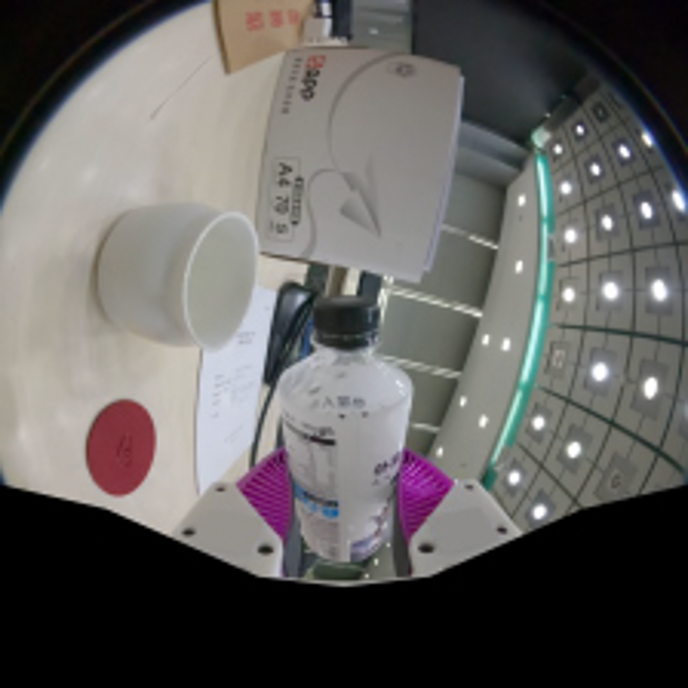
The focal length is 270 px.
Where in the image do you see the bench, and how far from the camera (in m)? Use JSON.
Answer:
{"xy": [124, 339], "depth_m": 0.146}

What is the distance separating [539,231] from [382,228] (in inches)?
151.51

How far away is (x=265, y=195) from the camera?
284 millimetres

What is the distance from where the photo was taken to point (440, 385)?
5395 mm

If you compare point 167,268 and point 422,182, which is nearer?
point 167,268

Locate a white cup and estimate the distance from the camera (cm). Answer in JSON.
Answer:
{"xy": [176, 271], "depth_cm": 10.0}

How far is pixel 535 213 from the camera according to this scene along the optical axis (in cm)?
285.0

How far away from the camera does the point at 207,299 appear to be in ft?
0.55

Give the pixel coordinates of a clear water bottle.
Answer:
[336,431]

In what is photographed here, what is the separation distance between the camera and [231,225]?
140mm

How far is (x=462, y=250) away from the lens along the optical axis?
458.6cm

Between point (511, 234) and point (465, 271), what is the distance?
1.23 m

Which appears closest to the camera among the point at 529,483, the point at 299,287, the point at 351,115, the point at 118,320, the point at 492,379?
the point at 118,320

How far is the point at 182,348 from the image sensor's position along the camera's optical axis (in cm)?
22.8

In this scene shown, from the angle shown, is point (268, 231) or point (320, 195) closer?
point (320, 195)

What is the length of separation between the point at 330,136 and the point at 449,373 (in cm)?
558.6

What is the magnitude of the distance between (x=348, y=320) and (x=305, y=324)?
0.44m

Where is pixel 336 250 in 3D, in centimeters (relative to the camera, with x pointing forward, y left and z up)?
(30.8, 1.1, 11.0)

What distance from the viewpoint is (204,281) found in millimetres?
168

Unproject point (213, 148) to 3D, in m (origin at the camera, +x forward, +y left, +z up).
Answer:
(0.172, 0.121, 0.177)

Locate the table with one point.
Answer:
(93,370)
